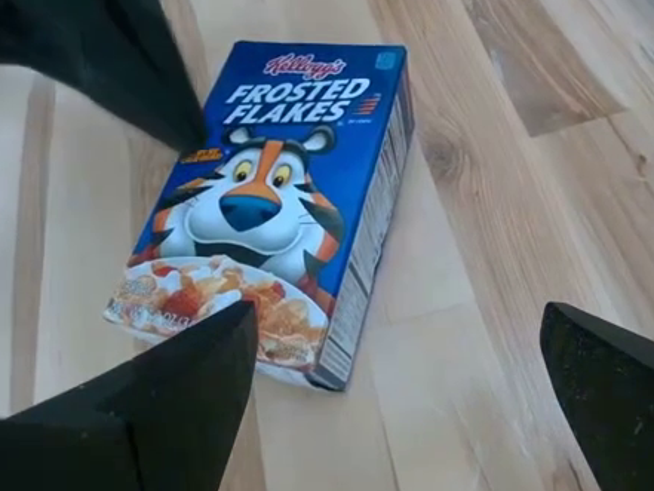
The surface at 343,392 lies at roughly 17 cm from the camera.
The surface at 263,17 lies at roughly 26 cm from the camera.
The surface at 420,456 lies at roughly 16 cm from the camera.
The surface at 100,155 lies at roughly 25 cm from the camera.
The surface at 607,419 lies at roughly 8 cm from the camera.
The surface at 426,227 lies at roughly 19 cm from the camera.
